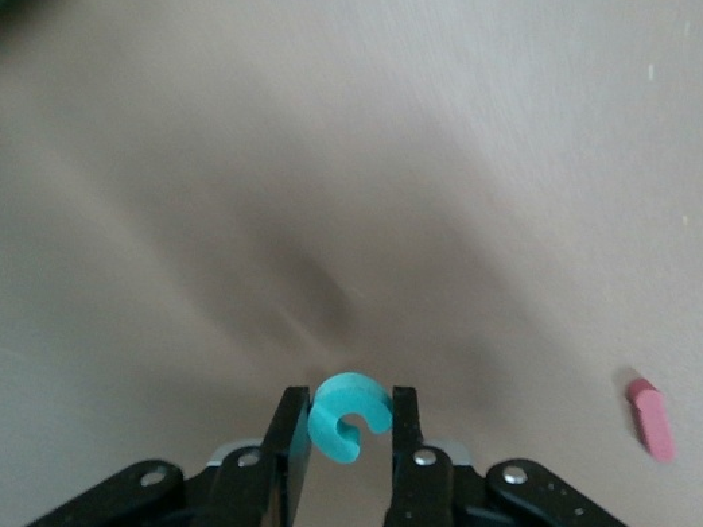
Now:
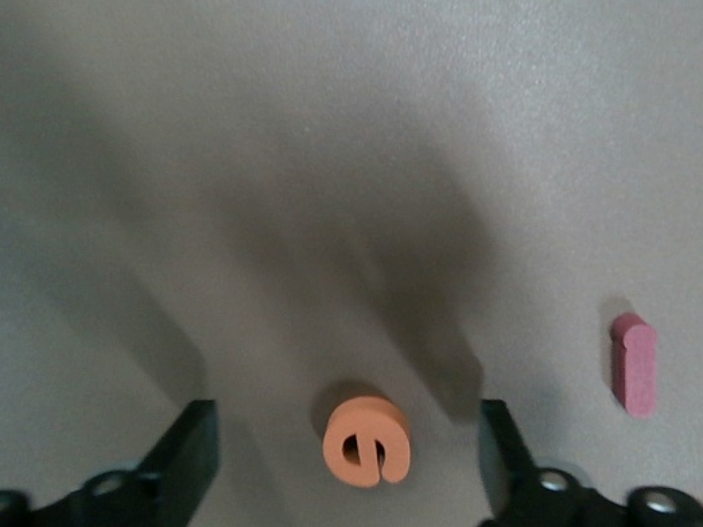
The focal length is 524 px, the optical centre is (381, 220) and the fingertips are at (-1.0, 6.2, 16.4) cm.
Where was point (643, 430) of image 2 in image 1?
[670, 471]
